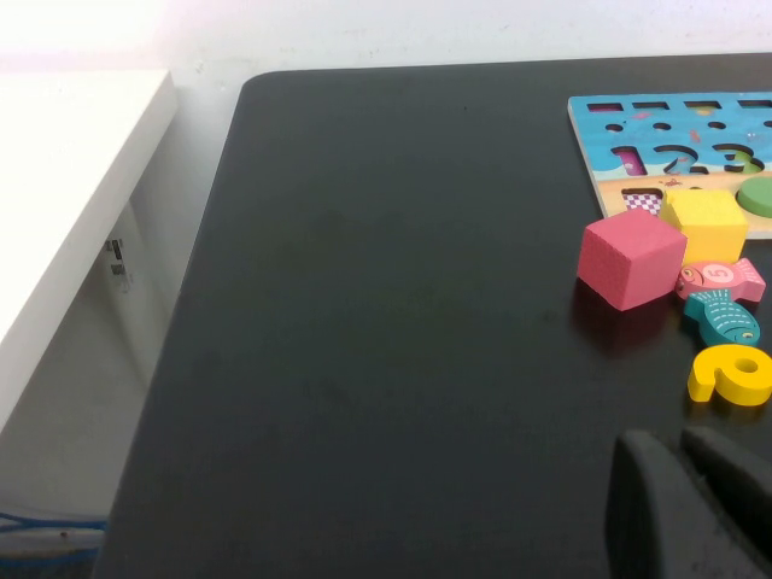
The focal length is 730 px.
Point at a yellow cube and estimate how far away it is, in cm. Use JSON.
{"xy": [708, 216], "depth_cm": 40.0}
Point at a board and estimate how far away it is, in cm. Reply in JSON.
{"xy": [647, 145], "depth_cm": 52.9}
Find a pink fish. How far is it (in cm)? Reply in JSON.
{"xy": [703, 276], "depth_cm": 39.8}
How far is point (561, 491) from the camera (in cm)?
30.5
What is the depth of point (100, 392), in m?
0.836
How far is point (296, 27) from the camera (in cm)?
64.2
